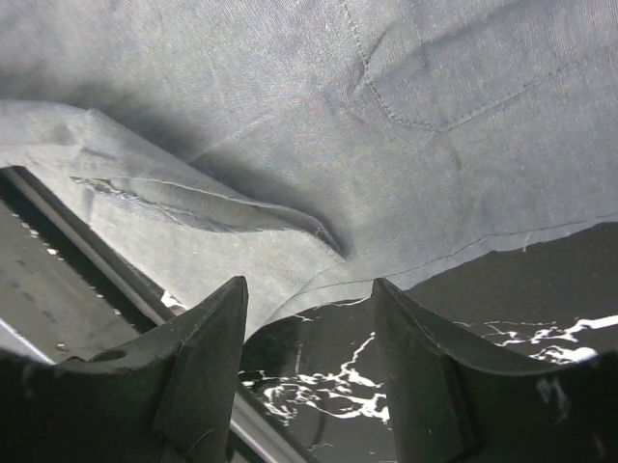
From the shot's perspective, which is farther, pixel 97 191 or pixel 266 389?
pixel 266 389

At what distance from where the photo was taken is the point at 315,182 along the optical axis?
164 millimetres

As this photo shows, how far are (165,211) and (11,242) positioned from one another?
0.570 ft

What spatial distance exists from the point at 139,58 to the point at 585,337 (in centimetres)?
23.4

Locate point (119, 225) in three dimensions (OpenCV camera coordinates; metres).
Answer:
(-0.102, -0.006, 0.199)

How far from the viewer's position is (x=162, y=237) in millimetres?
198

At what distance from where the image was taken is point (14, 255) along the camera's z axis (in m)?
0.253

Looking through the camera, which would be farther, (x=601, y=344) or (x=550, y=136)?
(x=601, y=344)

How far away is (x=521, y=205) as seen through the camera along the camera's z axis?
145 mm

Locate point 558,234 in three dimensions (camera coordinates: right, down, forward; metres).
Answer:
(0.098, 0.000, 0.149)

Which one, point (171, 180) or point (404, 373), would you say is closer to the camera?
point (404, 373)

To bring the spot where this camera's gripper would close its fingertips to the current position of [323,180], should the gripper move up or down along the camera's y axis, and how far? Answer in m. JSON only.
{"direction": "up", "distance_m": 0.043}

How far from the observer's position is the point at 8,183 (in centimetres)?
22.2

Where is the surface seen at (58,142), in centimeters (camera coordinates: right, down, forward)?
(-10.8, -4.0, 15.9)

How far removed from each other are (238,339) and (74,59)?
13.8 centimetres

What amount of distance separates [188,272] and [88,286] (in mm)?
96

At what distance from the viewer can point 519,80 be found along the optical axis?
12.3 centimetres

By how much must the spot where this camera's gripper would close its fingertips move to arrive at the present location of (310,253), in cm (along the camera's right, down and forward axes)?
(0.1, -1.1, 3.6)

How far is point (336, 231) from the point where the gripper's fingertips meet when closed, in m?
0.036

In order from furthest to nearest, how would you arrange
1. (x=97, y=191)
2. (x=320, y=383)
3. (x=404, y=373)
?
(x=320, y=383), (x=97, y=191), (x=404, y=373)

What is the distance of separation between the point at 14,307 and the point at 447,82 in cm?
33.6

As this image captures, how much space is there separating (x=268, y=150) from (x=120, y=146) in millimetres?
58

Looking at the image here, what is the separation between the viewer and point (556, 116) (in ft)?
0.414

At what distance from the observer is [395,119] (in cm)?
14.0

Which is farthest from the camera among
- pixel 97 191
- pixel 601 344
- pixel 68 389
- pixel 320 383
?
pixel 320 383

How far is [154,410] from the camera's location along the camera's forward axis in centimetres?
6.1

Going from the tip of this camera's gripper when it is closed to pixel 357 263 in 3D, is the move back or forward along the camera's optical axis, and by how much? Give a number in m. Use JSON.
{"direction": "forward", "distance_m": 0.032}
